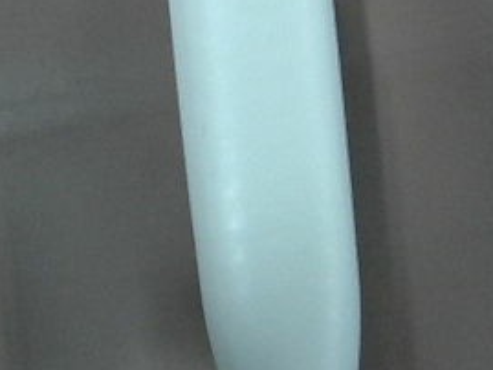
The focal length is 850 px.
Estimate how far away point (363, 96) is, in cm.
25.9
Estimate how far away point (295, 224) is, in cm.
19.9
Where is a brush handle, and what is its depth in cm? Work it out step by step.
Location: (259, 160)
Opposite edges: (192, 206), (350, 191)
Apparent size = √((350 − 192)² + (206 − 191)²) = 159 px
Physical size ≈ 3.8 cm
Distance = focal length × physical size / apparent size = 850 × 3.8 / 159 = 20.3 cm
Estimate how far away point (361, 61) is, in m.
0.26
